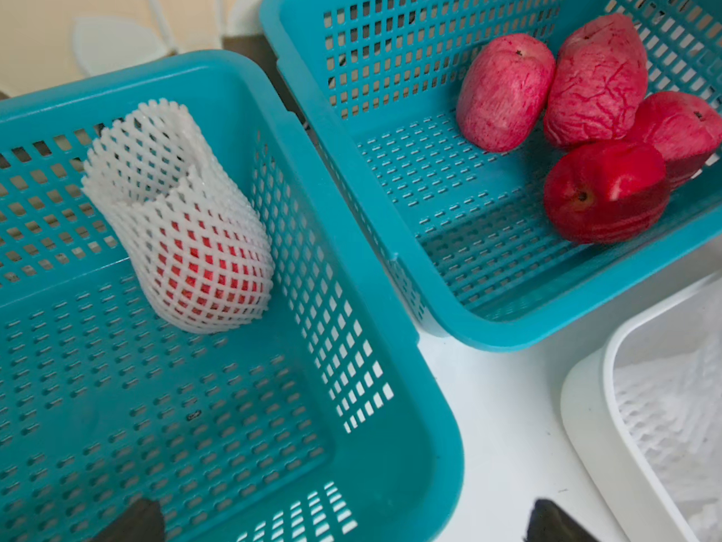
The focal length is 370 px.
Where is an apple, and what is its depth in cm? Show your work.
Pixel: (511, 70)
Endpoints: (466, 73), (541, 109)
Apparent span = √((541 - 466)² + (109 - 73)²) = 83 px
Real span ≈ 6.6 cm
Distance from the camera = focal length × real span / apparent span = 370 × 6.6 / 83 = 29.4 cm
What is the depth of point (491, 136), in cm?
32.4
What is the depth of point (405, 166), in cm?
33.3
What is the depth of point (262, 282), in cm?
23.2
